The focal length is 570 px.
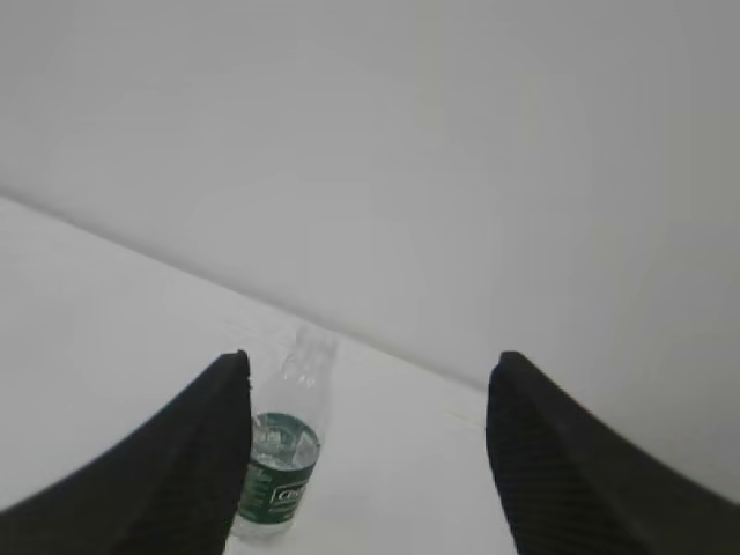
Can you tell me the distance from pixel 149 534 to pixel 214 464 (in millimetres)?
27

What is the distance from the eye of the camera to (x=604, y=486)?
7.2cm

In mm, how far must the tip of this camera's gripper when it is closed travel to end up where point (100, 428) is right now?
435

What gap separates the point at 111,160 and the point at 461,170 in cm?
43.3

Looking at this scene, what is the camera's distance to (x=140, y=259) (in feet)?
2.40

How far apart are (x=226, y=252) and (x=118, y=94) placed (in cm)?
22.5

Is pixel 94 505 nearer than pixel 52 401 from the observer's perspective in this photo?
Yes

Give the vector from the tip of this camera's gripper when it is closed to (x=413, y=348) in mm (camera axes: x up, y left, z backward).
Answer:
(-93, -53, -608)

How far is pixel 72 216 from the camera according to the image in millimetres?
759

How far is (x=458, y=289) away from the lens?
2.230ft

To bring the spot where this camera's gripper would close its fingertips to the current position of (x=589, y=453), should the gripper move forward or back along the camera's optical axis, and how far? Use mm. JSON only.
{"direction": "back", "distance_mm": 41}

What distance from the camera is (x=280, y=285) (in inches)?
28.97

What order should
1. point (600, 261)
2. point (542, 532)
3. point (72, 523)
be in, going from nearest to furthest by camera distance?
point (72, 523) < point (542, 532) < point (600, 261)

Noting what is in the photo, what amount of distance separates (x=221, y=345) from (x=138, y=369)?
3.83 inches

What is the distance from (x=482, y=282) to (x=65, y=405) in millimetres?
442

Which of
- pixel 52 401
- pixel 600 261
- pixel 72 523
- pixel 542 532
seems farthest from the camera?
pixel 600 261

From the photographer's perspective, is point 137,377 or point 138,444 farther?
point 137,377

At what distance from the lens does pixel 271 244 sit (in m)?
0.71

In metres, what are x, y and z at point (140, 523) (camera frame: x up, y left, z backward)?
(-0.030, 0.026, -0.065)

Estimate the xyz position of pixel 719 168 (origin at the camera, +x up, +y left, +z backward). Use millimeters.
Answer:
(85, -333, -549)

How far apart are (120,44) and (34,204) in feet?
0.86

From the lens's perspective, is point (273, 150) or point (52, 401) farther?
point (273, 150)

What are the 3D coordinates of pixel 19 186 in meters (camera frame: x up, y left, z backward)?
(0.093, 0.468, -0.757)

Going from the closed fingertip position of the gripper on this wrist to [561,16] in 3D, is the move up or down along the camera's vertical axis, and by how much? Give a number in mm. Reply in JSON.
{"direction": "up", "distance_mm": 247}

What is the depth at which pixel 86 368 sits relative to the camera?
53.1 centimetres

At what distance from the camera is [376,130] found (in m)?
0.62

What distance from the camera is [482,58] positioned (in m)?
0.56
